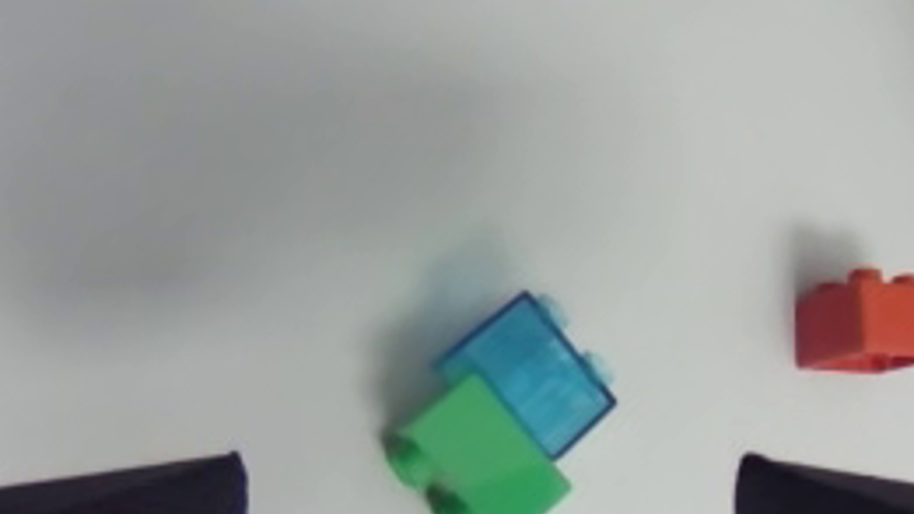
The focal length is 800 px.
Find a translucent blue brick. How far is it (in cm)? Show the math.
Location: (551, 386)
Edges: (481, 326), (587, 432)
Size in the image = sqrt((587 - 481)^2 + (432 - 326)^2) = 150 px
True size ≈ 3.1 cm
Depth = focal length * true size / size in the image = 800 * 3.1 / 150 = 16.5 cm
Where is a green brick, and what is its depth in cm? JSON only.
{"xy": [467, 456], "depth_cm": 15.4}
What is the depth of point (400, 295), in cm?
19.1
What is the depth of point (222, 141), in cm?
18.9
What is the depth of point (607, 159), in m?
0.21
